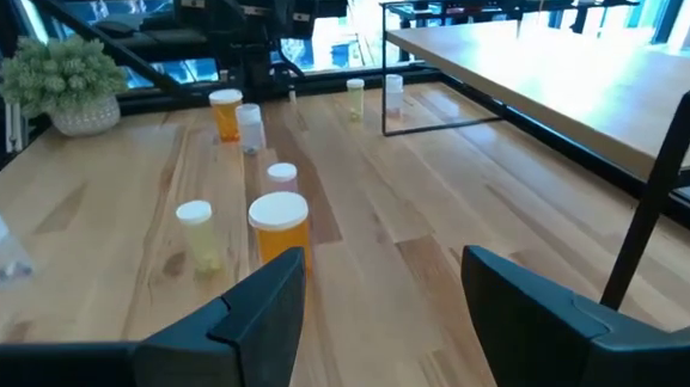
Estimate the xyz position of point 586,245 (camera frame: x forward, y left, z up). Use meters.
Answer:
(0.348, -0.221, -0.048)

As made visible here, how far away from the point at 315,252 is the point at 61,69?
1.529 ft

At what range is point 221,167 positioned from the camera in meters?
0.500

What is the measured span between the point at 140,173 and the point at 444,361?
1.401 ft

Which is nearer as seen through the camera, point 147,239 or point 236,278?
point 236,278

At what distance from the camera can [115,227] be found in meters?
0.395

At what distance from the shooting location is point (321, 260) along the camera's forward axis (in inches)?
13.46

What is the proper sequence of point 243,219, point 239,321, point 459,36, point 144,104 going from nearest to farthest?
1. point 239,321
2. point 243,219
3. point 459,36
4. point 144,104

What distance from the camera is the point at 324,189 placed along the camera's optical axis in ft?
1.460

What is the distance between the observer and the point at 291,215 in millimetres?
287

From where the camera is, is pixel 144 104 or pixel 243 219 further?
pixel 144 104

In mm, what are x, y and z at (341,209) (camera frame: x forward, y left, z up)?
(411, 4, -17)

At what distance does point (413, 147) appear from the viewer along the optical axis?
1.751 ft

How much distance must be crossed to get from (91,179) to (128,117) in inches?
8.88

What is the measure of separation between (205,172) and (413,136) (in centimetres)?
29.2

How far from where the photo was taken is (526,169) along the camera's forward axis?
471 mm

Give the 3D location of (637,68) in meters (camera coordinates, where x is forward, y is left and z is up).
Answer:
(0.311, -0.240, 0.103)

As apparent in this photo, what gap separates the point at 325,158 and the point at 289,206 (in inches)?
8.78

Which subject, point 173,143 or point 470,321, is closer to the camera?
point 470,321

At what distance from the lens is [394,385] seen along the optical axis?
24.2 centimetres

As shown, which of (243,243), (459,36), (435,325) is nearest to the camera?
(435,325)

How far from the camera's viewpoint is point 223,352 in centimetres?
5.5

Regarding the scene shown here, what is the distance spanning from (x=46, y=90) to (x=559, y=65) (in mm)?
635
